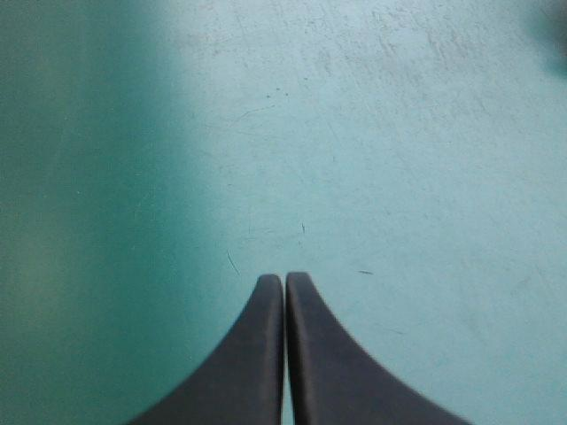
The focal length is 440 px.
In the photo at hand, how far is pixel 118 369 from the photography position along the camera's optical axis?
24.7 cm

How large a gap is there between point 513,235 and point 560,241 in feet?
0.103

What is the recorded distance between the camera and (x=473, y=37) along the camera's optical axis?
45.5 cm

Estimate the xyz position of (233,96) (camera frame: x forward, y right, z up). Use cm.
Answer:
(38.8, -4.1, 8.3)

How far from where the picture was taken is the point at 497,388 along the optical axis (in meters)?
0.246

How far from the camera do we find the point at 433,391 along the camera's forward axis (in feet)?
0.800

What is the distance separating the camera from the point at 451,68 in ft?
1.386

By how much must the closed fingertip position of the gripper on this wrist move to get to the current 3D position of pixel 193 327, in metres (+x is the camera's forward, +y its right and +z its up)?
(0.142, -0.053, -0.050)

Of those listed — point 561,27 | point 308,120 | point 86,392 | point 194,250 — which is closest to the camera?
point 86,392

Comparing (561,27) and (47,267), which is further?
(561,27)

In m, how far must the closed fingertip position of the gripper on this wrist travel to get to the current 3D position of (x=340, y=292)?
0.165

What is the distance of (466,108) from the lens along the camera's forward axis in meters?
0.387

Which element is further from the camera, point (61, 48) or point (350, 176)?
point (61, 48)

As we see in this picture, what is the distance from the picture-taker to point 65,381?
9.54 inches

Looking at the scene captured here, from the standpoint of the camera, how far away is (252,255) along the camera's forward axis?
0.292 meters

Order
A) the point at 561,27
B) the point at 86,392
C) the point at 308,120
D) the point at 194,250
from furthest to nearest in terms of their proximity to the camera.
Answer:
the point at 561,27
the point at 308,120
the point at 194,250
the point at 86,392

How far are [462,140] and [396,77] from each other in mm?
91

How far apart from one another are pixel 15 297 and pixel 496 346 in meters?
0.290

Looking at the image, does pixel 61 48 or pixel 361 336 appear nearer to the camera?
pixel 361 336

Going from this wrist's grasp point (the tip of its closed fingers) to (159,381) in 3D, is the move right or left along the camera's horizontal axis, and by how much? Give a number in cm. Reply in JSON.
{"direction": "left", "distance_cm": 6.8}

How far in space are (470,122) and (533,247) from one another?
12.2 cm

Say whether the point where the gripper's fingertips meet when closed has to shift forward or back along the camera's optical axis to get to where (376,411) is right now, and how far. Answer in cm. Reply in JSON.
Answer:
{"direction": "back", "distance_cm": 6.0}

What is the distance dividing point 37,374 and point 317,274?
0.170m

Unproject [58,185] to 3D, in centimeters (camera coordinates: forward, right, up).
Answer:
(32.3, -16.2, 0.4)

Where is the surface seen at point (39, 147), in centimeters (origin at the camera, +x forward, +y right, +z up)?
(34.5, -18.7, 3.4)

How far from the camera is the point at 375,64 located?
0.423m

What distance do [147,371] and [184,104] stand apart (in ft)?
0.727
